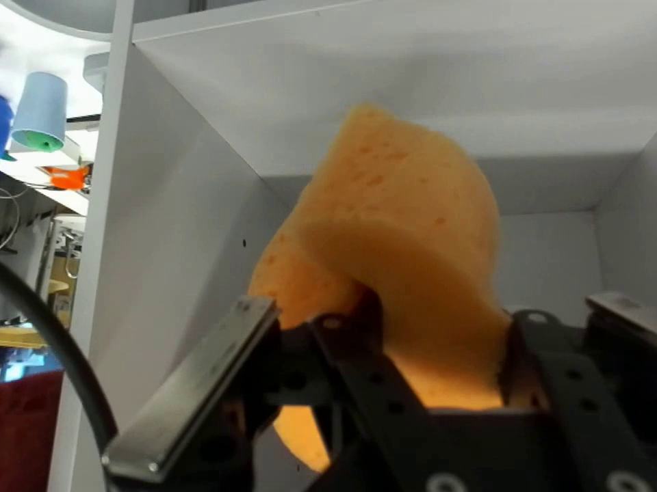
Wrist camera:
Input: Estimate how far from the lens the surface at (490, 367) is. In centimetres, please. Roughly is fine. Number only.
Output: 11
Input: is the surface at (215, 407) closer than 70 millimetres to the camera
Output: nope
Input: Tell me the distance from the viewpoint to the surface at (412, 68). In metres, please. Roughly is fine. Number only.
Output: 0.23
